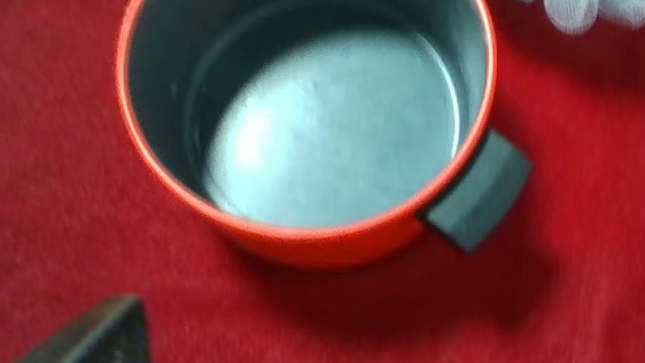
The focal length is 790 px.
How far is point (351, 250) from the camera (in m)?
0.305
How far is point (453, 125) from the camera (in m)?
0.366
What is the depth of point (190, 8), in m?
0.342
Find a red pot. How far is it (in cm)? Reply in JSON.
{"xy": [310, 76], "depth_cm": 37.3}
